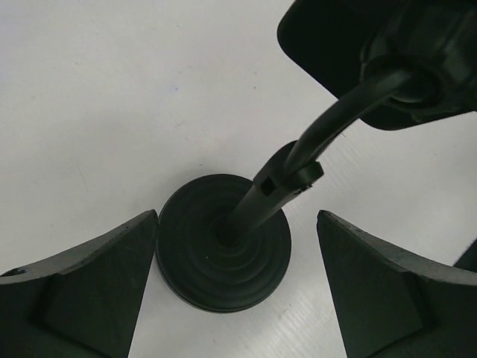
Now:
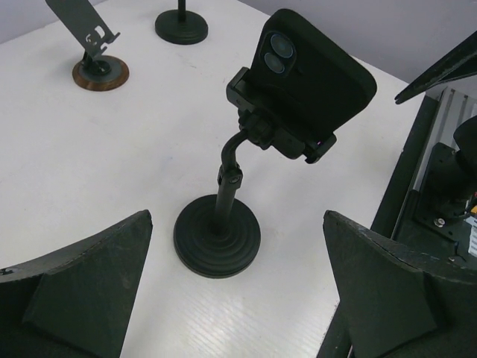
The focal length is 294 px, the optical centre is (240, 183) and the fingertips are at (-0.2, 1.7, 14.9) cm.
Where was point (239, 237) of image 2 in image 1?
[257, 258]
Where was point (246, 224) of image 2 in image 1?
[272, 242]
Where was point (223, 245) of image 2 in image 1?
[231, 264]
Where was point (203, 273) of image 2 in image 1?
[190, 301]
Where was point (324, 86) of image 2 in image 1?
out of view
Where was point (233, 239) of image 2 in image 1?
[248, 258]
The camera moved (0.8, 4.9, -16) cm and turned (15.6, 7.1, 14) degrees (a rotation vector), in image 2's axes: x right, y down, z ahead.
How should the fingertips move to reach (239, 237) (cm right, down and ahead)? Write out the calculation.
Match in image 1: (257, 258)
Lens distortion: small
Corrected for the turn = (257, 258) rotated by (-15.6, -7.1, -14) degrees = (251, 348)
Shift in y = 348 - 237 = 111 px
Pixels from centre = 348 - 183 = 165 px
Depth = (focal length * move down - pixels from centre * move ahead) / shift = (294 * 4.9 - 165 * (-16)) / 111 = (1440.6 - (-2640)) / 111 = 4080.6 / 111 = 36.8 cm
Right of the camera = (x - centre x) * depth / focal length = (239 - 240) * 36.8 / 294 = -0.1 cm
Down from the camera = (y - centre y) * depth / focal length = (237 - 183) * 36.8 / 294 = 6.8 cm
Offset = (right, down, depth) - fingertips = (-0.1, 6.8, 36.8) - (-0.2, 1.7, 14.9) = (0.1, 5.1, 21.9) cm
Is that point where the fingertips would close? no
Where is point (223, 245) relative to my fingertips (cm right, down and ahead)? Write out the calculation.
Match in image 1: (231, 264)
Lens distortion: small
Corrected for the turn = (231, 264) rotated by (-15.6, -7.1, -14) degrees = (224, 365)
Shift in y = 365 - 245 = 120 px
Pixels from centre = 365 - 183 = 182 px
Depth = (focal length * move down - pixels from centre * move ahead) / shift = (294 * 4.9 - 182 * (-16)) / 120 = (1440.6 - (-2912)) / 120 = 4352.6 / 120 = 36.3 cm
Right of the camera = (x - centre x) * depth / focal length = (223 - 240) * 36.3 / 294 = -2.1 cm
Down from the camera = (y - centre y) * depth / focal length = (245 - 183) * 36.3 / 294 = 7.7 cm
Offset = (right, down, depth) - fingertips = (-2.1, 7.7, 36.3) - (-0.2, 1.7, 14.9) = (-1.9, 6.0, 21.4) cm
Is that point where the fingertips would close? no
